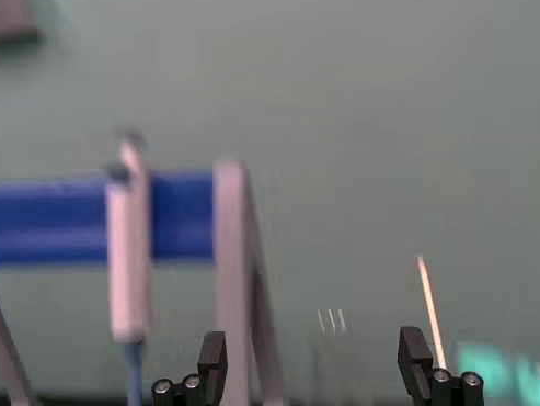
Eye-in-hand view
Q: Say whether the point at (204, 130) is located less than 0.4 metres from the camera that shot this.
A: no
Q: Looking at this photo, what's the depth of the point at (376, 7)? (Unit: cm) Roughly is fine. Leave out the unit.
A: 61
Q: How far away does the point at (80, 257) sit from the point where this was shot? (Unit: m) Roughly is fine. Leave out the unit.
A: 0.34
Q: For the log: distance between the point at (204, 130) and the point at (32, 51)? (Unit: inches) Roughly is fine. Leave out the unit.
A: 13
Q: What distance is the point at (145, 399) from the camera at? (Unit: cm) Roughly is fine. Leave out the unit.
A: 51
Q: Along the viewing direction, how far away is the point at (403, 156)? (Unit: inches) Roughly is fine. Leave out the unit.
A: 25
